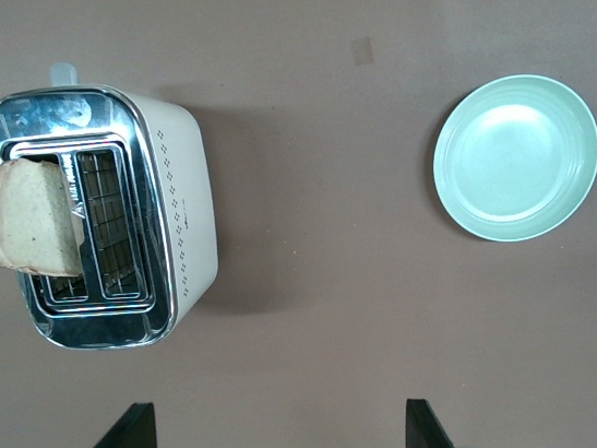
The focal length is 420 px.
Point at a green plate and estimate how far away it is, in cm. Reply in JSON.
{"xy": [516, 158], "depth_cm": 53.0}
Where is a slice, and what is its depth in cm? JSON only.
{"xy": [26, 228], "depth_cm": 36.3}
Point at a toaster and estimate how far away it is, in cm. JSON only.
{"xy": [128, 152], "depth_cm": 37.1}
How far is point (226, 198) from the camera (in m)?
0.563
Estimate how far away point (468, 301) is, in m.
0.583
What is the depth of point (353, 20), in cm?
50.4
